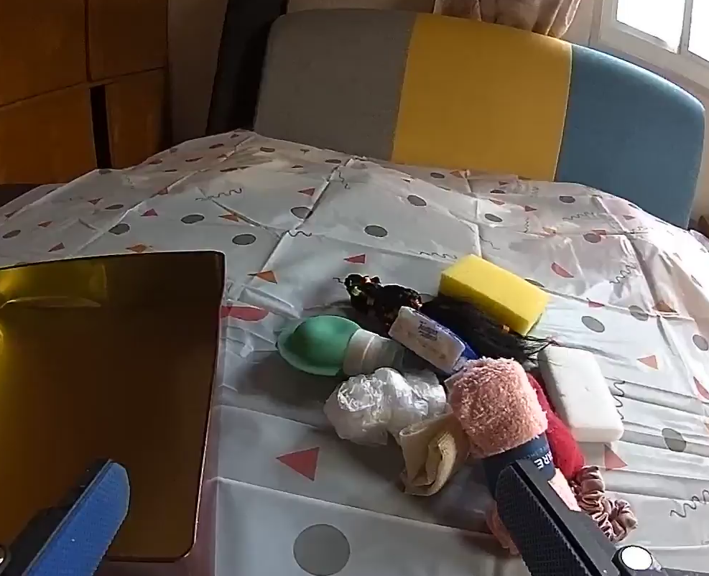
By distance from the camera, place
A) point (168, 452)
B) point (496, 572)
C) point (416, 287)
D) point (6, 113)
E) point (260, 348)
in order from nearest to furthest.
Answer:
point (496, 572), point (168, 452), point (260, 348), point (416, 287), point (6, 113)

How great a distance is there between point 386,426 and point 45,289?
34.2cm

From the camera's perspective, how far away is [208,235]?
51.6 cm

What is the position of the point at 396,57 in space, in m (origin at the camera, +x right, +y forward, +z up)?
(0.109, 0.946, 0.547)

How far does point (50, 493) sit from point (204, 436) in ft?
0.403

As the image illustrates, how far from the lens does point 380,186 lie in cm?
67.6

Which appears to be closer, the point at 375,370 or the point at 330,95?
the point at 375,370

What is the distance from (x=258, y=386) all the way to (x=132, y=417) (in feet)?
0.310

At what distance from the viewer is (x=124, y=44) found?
111.4 cm

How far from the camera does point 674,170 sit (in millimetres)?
815

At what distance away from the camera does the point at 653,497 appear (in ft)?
0.844

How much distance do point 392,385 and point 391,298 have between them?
0.399 feet

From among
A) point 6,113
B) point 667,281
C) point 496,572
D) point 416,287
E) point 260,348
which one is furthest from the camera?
point 6,113

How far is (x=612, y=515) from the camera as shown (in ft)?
0.757

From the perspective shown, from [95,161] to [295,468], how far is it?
1283 mm

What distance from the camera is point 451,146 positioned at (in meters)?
0.964

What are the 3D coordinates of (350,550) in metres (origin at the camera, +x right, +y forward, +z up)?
(0.000, 0.211, -0.143)

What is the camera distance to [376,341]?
312 mm

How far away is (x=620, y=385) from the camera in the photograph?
1.200ft

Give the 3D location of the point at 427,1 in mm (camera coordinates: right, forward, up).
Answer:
(225, 1062, 824)

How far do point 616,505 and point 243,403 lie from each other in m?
0.275

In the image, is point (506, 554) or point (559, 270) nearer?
point (506, 554)

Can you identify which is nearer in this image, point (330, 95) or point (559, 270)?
point (559, 270)
